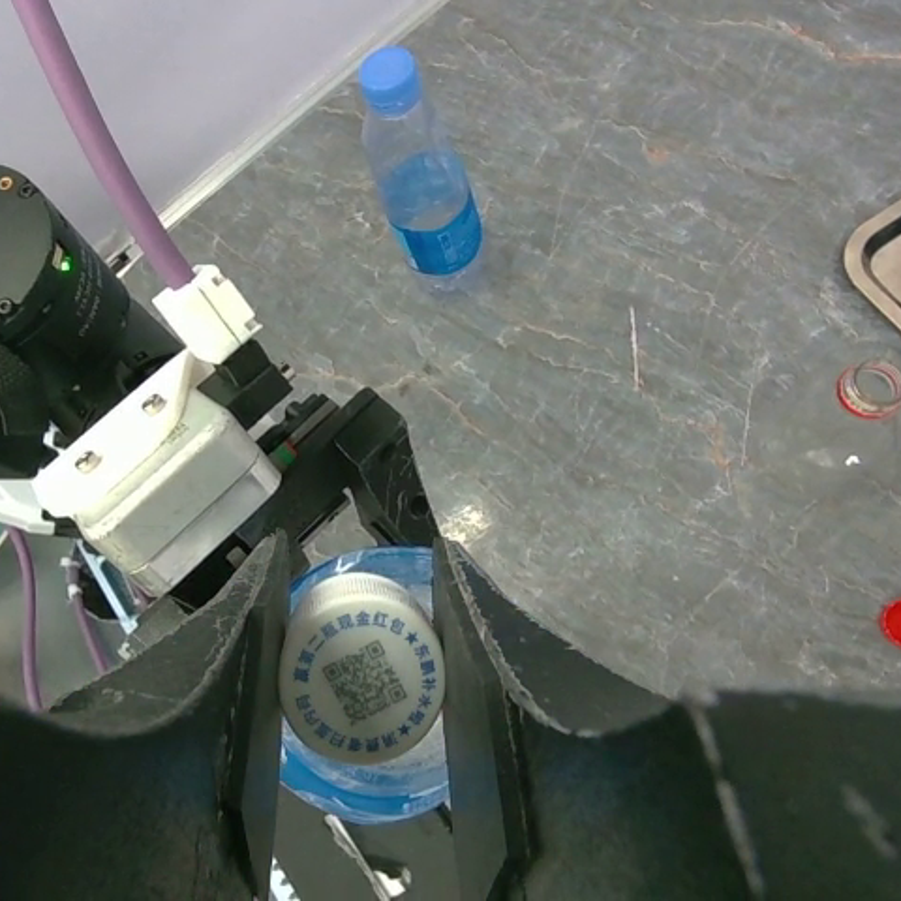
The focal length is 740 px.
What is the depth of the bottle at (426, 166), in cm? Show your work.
True span ≈ 5.7 cm
Edge pixels: (377, 183), (459, 156)
Span in the image = √((459 - 377)² + (183 - 156)²) = 86 px
Distance from the camera = focal length × true span / span in the image = 740 × 5.7 / 86 = 49.0 cm
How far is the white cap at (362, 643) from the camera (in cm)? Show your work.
True span ≈ 3.0 cm
Edge pixels: (362, 573), (362, 763)
Span in the image = 763 - 573 = 190 px
Distance from the camera = focal length × true span / span in the image = 740 × 3.0 / 190 = 11.7 cm
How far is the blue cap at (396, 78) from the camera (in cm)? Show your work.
True span ≈ 3.2 cm
Edge pixels: (360, 86), (417, 75)
Span in the image = √((417 - 360)² + (86 - 75)²) = 58 px
Distance from the camera = focal length × true span / span in the image = 740 × 3.2 / 58 = 40.8 cm
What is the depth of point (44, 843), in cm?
3.7
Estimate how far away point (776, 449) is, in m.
0.504
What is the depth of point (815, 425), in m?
0.501
